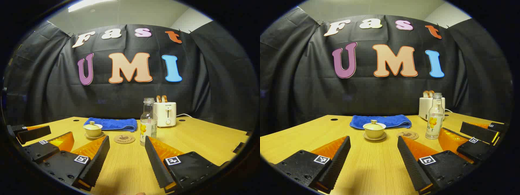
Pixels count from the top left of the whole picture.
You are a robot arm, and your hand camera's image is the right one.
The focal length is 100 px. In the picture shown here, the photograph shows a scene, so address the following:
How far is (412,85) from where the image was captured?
0.699m

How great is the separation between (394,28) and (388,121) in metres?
0.916

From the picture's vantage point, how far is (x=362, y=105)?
68.8cm

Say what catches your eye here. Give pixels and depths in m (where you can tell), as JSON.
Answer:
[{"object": "folded blue towel", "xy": [381, 121]}, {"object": "clear water bottle", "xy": [434, 116]}, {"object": "pale yellow teacup", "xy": [374, 131], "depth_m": 0.289}, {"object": "round cork coaster", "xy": [407, 135]}]

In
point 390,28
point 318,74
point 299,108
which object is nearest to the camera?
point 299,108

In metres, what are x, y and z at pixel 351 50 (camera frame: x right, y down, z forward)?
(-0.253, -0.381, 0.535)

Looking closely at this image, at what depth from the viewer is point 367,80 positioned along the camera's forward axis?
0.665 meters

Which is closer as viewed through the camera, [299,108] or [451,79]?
[299,108]

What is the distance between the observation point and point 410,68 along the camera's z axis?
0.681 m

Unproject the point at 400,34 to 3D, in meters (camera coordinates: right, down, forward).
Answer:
(0.130, -0.653, 0.667)

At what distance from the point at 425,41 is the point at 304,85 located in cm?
113.6

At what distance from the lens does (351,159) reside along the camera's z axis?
178mm

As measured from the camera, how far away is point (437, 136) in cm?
28.8

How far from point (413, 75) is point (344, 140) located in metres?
0.683

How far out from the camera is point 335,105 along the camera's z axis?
2.162ft

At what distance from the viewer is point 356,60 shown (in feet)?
2.090

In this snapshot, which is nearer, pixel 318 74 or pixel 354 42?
pixel 354 42

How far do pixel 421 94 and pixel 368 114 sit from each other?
0.451 meters
